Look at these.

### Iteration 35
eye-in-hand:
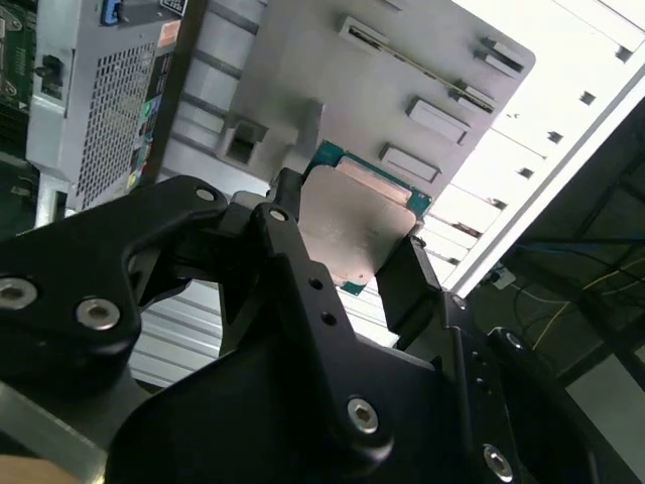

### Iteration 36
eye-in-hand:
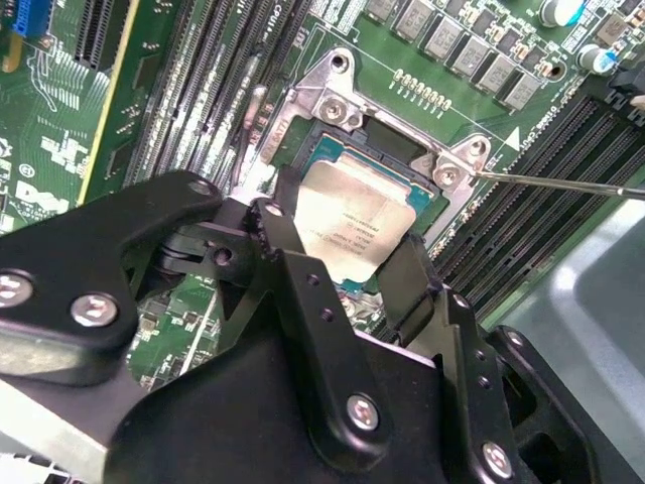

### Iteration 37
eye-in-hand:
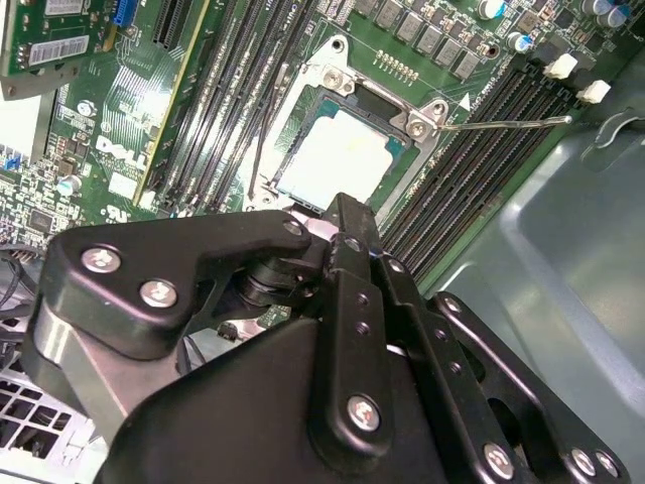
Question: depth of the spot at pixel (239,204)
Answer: The scene depth at the spot at pixel (239,204) is 22.3 cm.

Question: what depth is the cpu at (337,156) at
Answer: The distance from the camera to the cpu at (337,156) is 19.9 cm.

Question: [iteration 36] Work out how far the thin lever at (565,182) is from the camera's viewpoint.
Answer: The depth of the thin lever at (565,182) is 10.9 cm.

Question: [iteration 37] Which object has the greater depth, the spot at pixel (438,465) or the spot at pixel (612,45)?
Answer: Checking the spot at pixel (438,465) against the spot at pixel (612,45), the farther from the camera turns out to be the spot at pixel (612,45).

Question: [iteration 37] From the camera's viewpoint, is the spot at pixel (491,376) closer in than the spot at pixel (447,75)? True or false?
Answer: True.

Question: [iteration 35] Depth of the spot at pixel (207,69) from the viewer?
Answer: Relative to the camera, the spot at pixel (207,69) sits at a depth of 34.6 cm.

